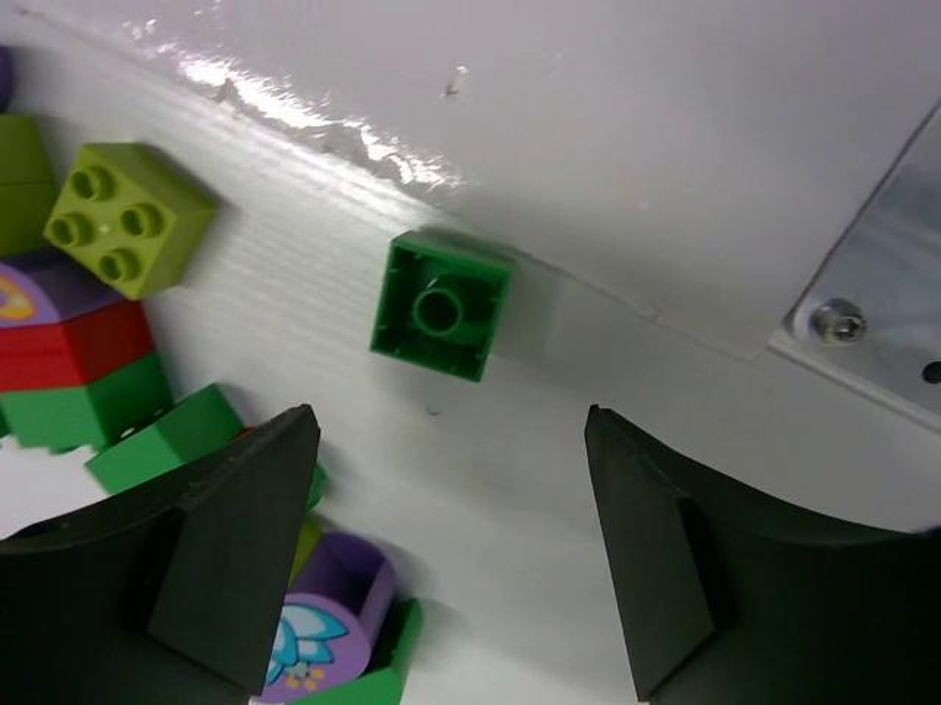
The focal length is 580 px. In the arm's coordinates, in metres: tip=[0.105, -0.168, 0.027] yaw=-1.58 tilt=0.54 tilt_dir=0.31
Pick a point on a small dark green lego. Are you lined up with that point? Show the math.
Small dark green lego: pixel (446, 290)
Going straight down, the gripper lands at: (472, 378)
Gap right in the image ≈ -0.003 m
Gap up in the image ≈ 0.033 m
Image right, in the arm's axes = (cos(yaw), sin(yaw)) = (cos(-1.58), sin(-1.58)) = (-0.009, -1.000)
Image up, in the arm's axes = (-sin(yaw), cos(yaw)) = (1.000, -0.009)
Move = gap right × image right + gap up × image up = -0.003 × (-0.009, -1.000) + 0.033 × (1.000, -0.009) = (0.033, 0.003) m
New position = tip + move = (0.105, -0.168) + (0.033, 0.003) = (0.138, -0.165) m
Distance to move = √(0.033² + 0.003²) = 0.033 m
Lined up (within 0.02 m)? 0.033 ≥ 0.02, so no
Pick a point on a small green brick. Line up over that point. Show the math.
Small green brick: pixel (56, 419)
Going straight down, the gripper lands at: (472, 378)
Gap right in the image ≈ -0.120 m
Gap up in the image ≈ -0.007 m
Image right, in the arm's axes = (cos(yaw), sin(yaw)) = (cos(-1.58), sin(-1.58)) = (-0.009, -1.000)
Image up, in the arm's axes = (-sin(yaw), cos(yaw)) = (1.000, -0.009)
Move = gap right × image right + gap up × image up = -0.120 × (-0.009, -1.000) + (-0.007) × (1.000, -0.009) = (-0.006, 0.120) m
New position = tip + move = (0.105, -0.168) + (-0.006, 0.120) = (0.099, -0.048) m
Distance to move = √((-0.006)² + 0.120²) = 0.120 m
Lined up before moving (within 0.02 m)? 0.120 ≥ 0.02, so no
